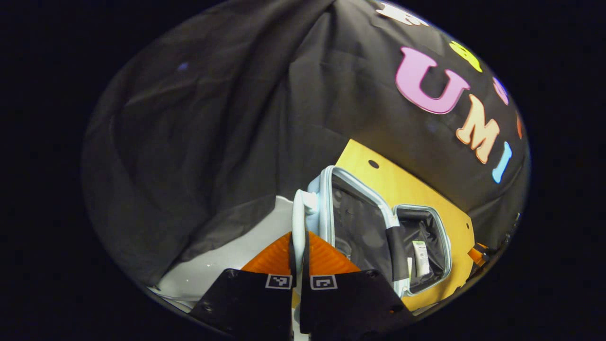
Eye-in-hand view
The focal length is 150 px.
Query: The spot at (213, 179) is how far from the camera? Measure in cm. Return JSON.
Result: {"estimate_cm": 50.4}
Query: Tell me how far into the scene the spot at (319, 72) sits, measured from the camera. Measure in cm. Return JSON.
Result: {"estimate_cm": 51.2}
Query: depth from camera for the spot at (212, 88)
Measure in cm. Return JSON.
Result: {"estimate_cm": 28.2}
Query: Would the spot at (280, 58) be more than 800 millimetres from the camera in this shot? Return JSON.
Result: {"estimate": false}
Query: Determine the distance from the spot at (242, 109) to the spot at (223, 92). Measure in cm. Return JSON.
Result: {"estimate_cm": 11.6}
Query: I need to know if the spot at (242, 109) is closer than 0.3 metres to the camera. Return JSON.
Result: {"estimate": false}
